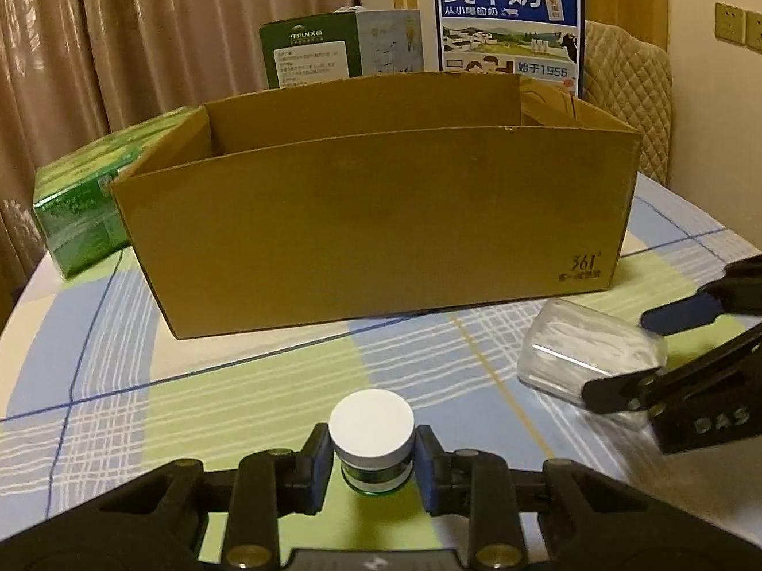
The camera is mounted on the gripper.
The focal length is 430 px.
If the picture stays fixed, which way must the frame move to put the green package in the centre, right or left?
Left.

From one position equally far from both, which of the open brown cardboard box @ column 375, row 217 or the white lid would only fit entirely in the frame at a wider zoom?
The open brown cardboard box.

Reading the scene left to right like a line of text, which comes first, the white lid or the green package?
The green package.

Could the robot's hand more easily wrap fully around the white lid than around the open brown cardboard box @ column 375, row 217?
Yes.

